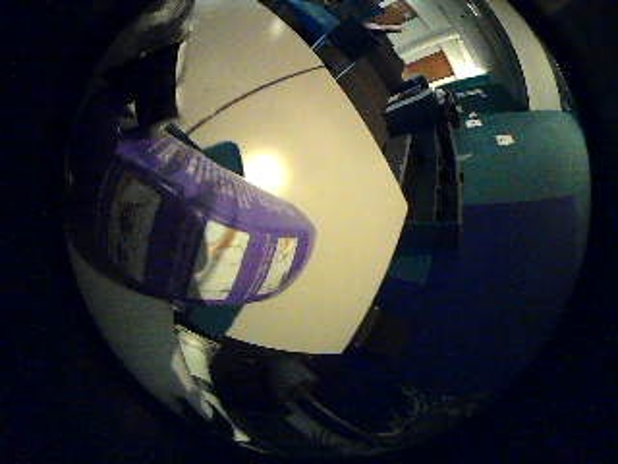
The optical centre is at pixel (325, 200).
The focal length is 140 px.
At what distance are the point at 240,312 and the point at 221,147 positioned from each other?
0.34 metres

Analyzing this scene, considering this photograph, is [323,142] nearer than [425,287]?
Yes

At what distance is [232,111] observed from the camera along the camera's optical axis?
0.26 meters

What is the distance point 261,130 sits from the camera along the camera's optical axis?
1.029ft

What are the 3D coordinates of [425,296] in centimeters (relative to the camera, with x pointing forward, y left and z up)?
(109.4, -102.4, -101.9)

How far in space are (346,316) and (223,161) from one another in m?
0.60

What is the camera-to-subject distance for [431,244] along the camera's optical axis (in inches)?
46.14

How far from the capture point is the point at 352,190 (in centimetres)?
49.8

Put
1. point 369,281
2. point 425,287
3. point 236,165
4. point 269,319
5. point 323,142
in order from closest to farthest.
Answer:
point 236,165, point 269,319, point 323,142, point 369,281, point 425,287

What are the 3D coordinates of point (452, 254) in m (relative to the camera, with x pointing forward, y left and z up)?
(1.122, -1.321, -0.593)

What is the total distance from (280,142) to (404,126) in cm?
276.9

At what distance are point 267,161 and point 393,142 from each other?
97.14 inches

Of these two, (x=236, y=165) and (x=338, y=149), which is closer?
(x=236, y=165)

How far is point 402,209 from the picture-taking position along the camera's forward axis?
760 millimetres

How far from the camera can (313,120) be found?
41.8cm

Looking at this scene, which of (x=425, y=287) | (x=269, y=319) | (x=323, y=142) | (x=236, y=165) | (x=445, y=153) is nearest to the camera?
(x=236, y=165)

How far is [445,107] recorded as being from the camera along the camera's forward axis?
164.7 centimetres

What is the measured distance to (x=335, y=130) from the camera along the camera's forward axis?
472 millimetres

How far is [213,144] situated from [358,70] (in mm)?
3271

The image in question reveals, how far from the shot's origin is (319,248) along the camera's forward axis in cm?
39.4

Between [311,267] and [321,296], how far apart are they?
4.25 inches

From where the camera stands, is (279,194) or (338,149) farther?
(338,149)

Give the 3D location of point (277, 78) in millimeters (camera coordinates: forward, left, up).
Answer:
(328, 141, 343)
